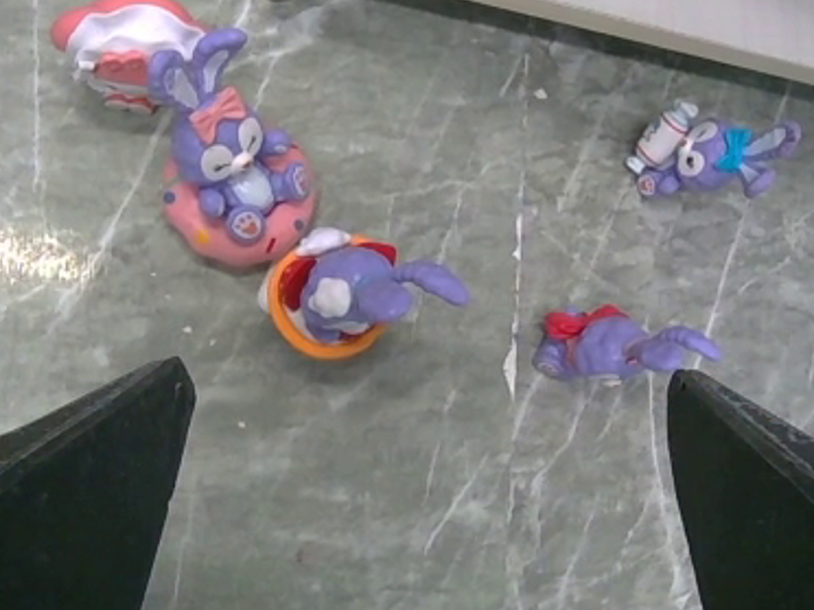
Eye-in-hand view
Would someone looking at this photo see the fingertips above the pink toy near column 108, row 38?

No

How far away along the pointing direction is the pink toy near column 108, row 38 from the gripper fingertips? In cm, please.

17.1 centimeters

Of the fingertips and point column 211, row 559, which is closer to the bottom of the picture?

Point column 211, row 559

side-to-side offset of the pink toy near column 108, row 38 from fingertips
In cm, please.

Left by 11.8 centimeters

